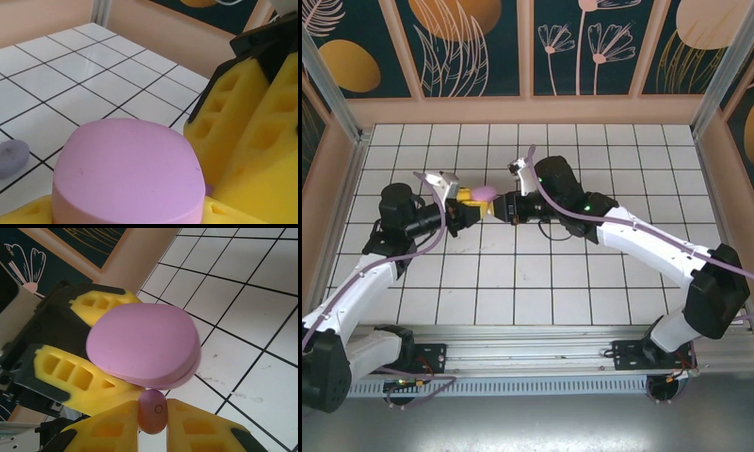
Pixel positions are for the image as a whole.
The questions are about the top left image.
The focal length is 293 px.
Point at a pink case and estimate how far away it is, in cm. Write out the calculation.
Location: (128, 173)
Edge pixels: (52, 200), (203, 200)
Size in the image = 203 - 52 = 151 px
Physical size ≈ 3.5 cm
Distance = focal length * physical size / size in the image = 293 * 3.5 / 151 = 6.8 cm
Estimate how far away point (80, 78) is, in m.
0.619
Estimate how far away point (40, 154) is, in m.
0.429
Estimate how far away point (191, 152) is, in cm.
8.2
